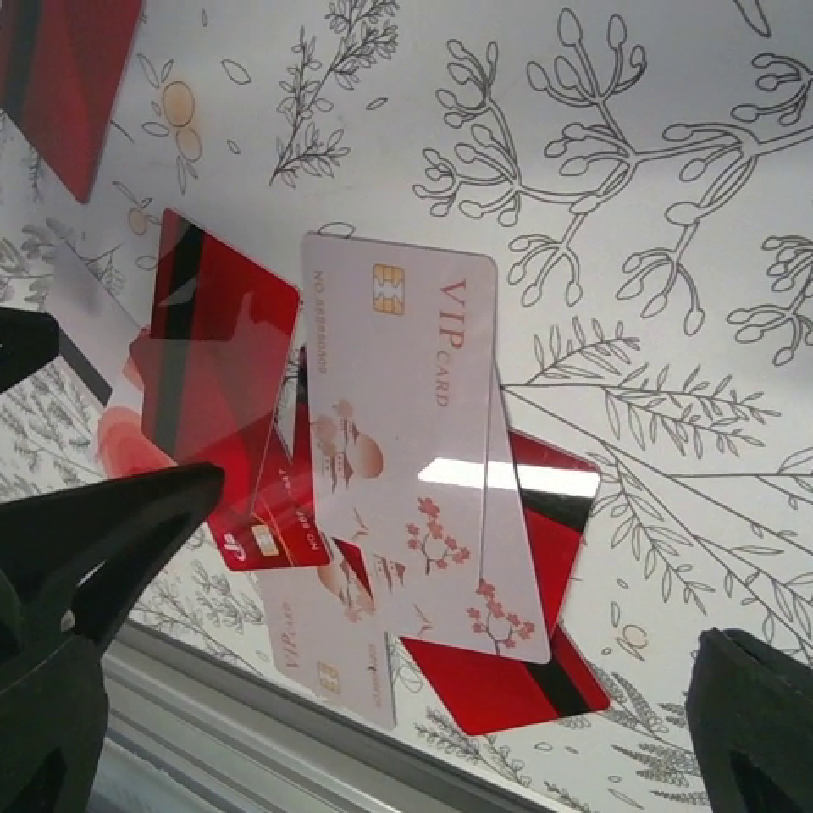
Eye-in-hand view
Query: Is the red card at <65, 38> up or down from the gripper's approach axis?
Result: up
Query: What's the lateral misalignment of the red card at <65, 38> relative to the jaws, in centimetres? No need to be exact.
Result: left 10
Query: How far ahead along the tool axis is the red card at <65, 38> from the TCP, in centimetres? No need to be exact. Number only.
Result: 16
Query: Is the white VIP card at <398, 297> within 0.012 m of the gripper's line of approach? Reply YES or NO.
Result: NO.
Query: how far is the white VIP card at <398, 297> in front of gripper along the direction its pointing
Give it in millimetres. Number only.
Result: 94
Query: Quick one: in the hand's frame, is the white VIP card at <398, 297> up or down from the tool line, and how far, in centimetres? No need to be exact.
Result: up 2
